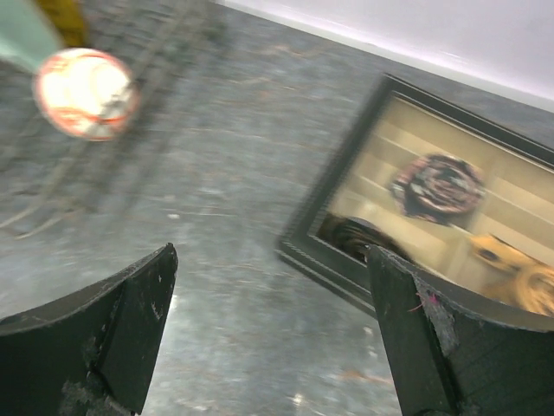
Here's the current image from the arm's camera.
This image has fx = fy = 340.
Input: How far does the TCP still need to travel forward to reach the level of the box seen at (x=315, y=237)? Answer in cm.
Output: 11.1
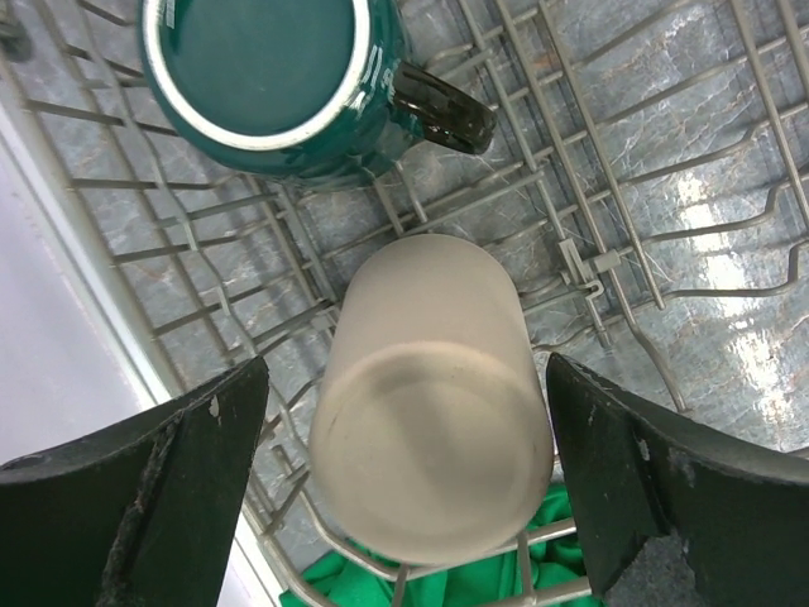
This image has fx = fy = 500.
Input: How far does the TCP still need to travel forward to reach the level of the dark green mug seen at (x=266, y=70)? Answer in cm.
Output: 6.8
